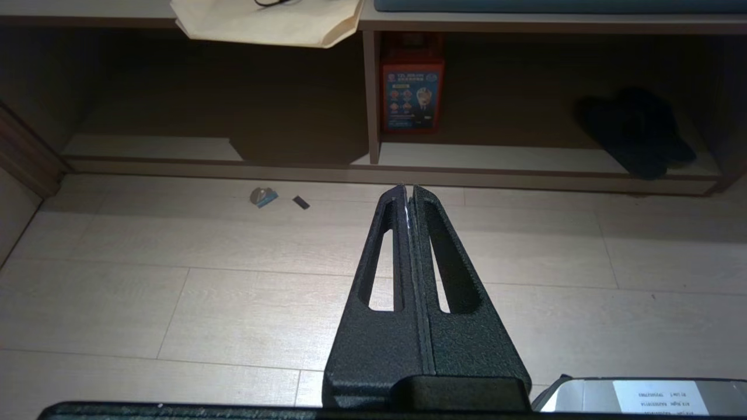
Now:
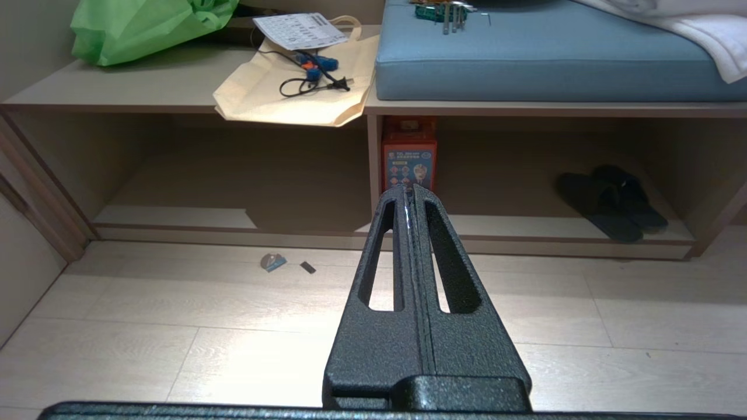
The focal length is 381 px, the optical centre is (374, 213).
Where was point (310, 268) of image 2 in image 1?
[303, 203]
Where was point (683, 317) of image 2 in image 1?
[695, 258]
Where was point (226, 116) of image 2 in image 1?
[190, 34]
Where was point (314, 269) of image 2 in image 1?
[307, 205]
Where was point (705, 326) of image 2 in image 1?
[716, 267]
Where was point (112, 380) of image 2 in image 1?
[106, 323]
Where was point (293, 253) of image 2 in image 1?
[284, 187]
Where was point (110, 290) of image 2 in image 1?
[92, 229]
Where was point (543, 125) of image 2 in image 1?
[567, 35]
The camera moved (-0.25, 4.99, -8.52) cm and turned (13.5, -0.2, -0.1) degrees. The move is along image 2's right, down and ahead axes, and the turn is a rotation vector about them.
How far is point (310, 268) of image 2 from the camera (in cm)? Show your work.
Match in image 1: (303, 203)
Lens distortion: small
Corrected for the turn = (303, 203) rotated by (-13.5, 0.2, 0.1) degrees = (303, 294)
Parallax in y = 294 - 268 = 26 px
Pixels from centre = 294 - 213 = 81 px
Depth = (focal length * move down - pixels from centre * move ahead) / parallax = (381 * 4.99 - 81 * (-8.52)) / 26 = (1901.19 - (-690.12)) / 26 = 2591.31 / 26 = 99.7 cm
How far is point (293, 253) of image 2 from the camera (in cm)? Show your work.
Match in image 1: (284, 187)
Lens distortion: small
Corrected for the turn = (284, 187) rotated by (-13.5, 0.2, 0.1) degrees = (284, 277)
Parallax in y = 277 - 253 = 24 px
Pixels from centre = 277 - 213 = 64 px
Depth = (focal length * move down - pixels from centre * move ahead) / parallax = (381 * 4.99 - 64 * (-8.52)) / 24 = (1901.19 - (-545.28)) / 24 = 2446.47 / 24 = 101.9 cm
